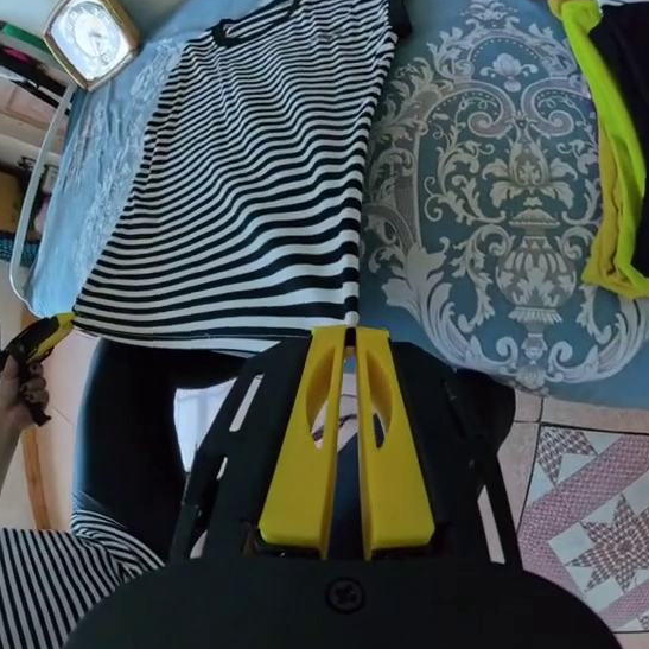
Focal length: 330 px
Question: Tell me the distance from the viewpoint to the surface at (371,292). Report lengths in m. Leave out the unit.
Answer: 0.413

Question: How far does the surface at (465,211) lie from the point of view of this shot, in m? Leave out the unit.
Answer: 0.371

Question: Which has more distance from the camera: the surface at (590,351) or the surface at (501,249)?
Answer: surface at (501,249)

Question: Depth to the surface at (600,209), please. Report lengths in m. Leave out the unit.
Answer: 0.291

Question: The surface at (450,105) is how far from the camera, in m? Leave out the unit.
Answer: 0.393

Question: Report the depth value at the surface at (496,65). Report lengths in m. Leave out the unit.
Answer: 0.361

